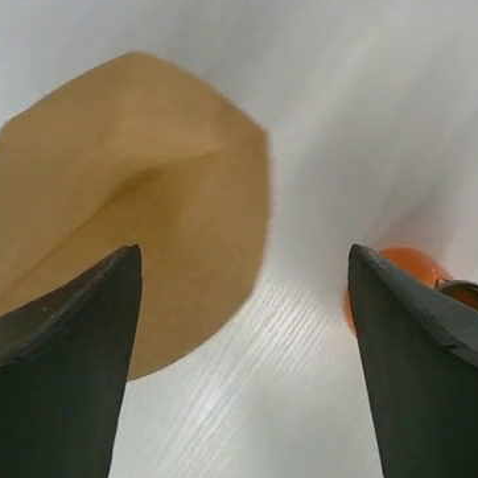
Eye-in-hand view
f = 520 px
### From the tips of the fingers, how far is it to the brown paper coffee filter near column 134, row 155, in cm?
7.8

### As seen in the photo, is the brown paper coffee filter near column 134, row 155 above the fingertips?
yes

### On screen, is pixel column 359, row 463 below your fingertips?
yes

